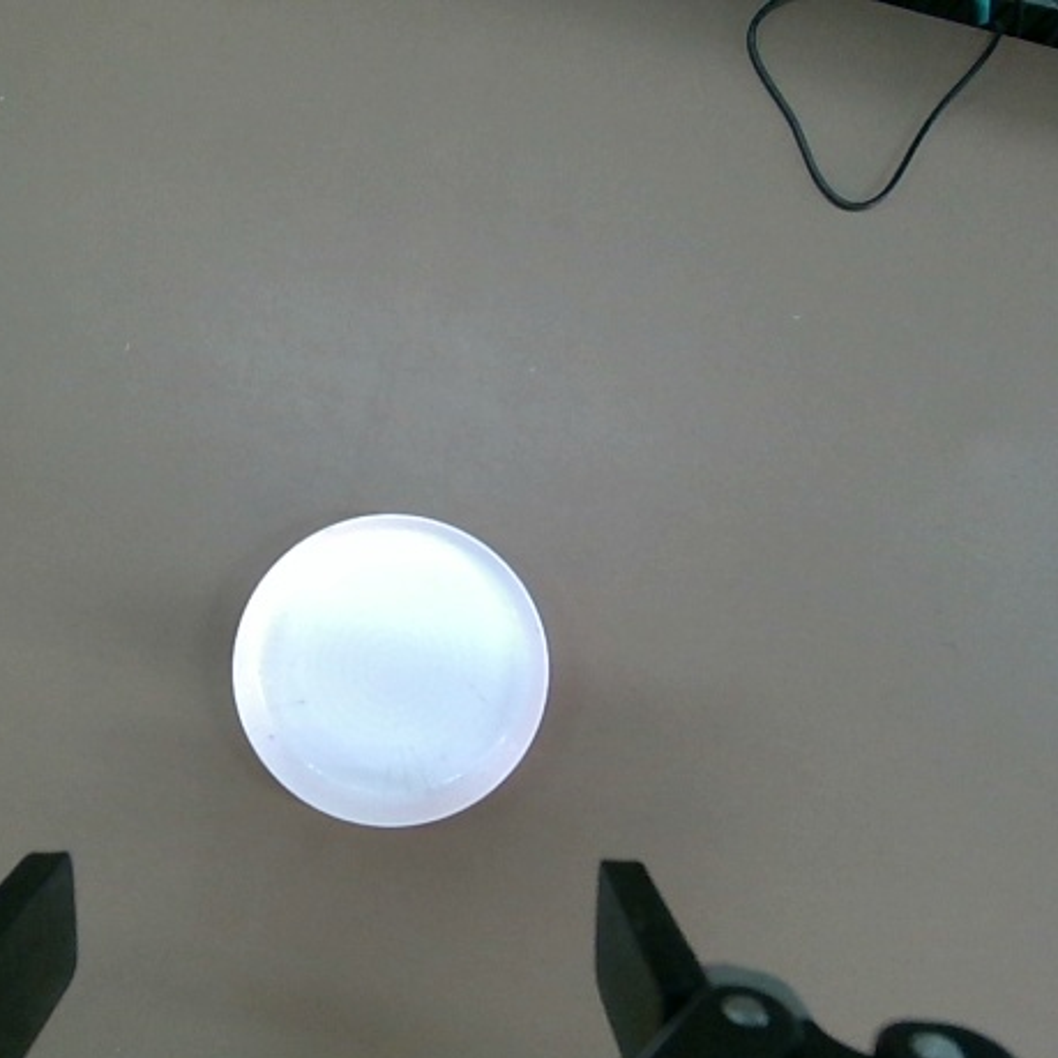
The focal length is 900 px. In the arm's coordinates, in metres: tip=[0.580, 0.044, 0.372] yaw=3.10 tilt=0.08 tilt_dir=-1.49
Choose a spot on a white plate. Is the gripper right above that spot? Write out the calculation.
White plate: at (388, 655)
Going straight down, the gripper lands at: (385, 633)
Gap right in the picture ~ 0.002 m
Gap up in the picture ~ -0.014 m
Picture right, in the arm's axes = (cos(yaw), sin(yaw)) = (cos(3.10), sin(3.10)) = (-0.999, 0.042)
Picture up, in the arm's axes = (-sin(yaw), cos(yaw)) = (-0.042, -0.999)
Move = gap right * picture right + gap up * picture up = 0.002 * (-0.999, 0.042) + (-0.014) * (-0.042, -0.999) = (-0.001, 0.014) m
Goal = tip + move = (0.580, 0.044) + (-0.001, 0.014) = (0.579, 0.058) m
Distance to move = sqrt((-0.001)**2 + 0.014**2) = 0.014 m
Lined up (within 0.02 m)? 0.014 < 0.02, so yes
